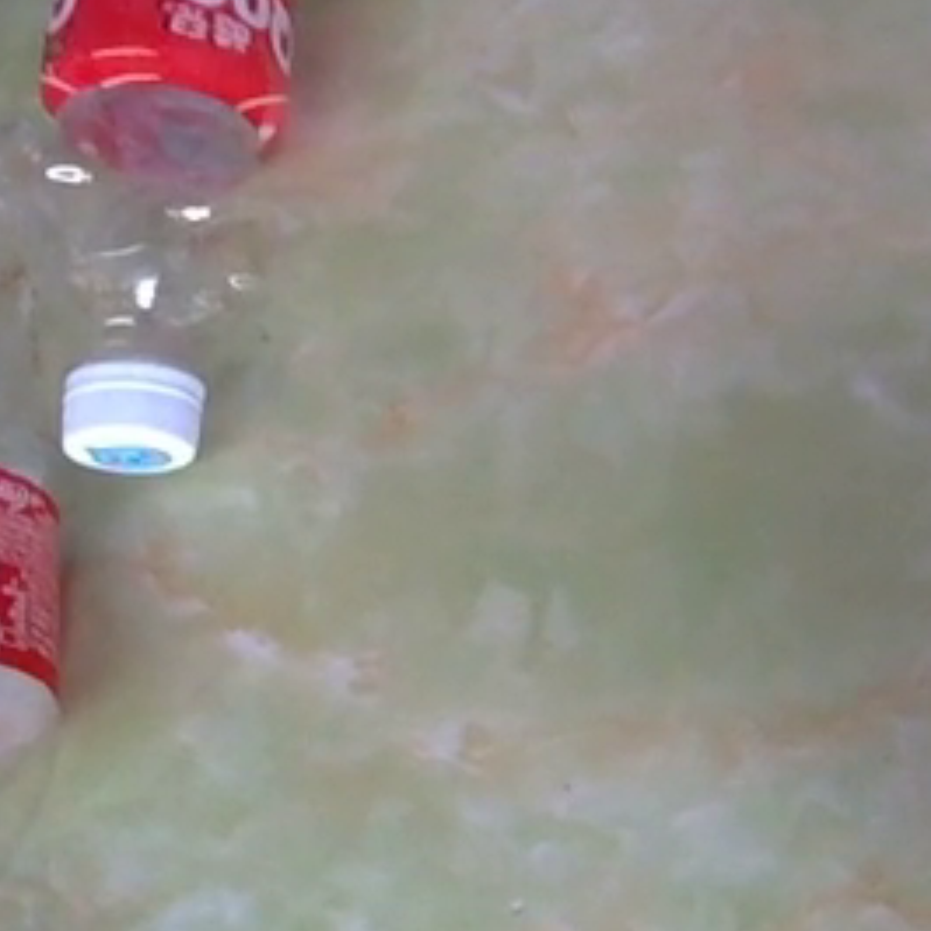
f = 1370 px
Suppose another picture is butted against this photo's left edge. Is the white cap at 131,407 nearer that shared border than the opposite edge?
Yes.

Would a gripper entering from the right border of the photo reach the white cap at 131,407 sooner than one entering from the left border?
No.

